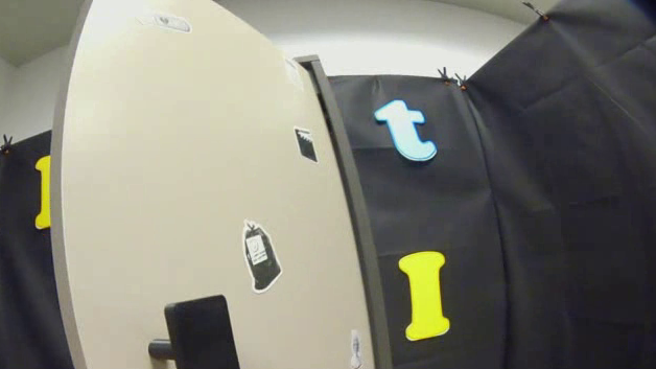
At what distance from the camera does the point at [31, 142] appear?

It's roughly 102.3 cm from the lens.

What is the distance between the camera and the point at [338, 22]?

The point at [338, 22] sits about 162.5 cm away.

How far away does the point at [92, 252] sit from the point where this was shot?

Roughly 10.9 cm from the viewpoint.

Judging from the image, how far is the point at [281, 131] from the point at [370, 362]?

Around 33.3 cm, point to point.

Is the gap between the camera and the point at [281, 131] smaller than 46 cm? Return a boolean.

true

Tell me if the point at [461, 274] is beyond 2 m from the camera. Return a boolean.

false

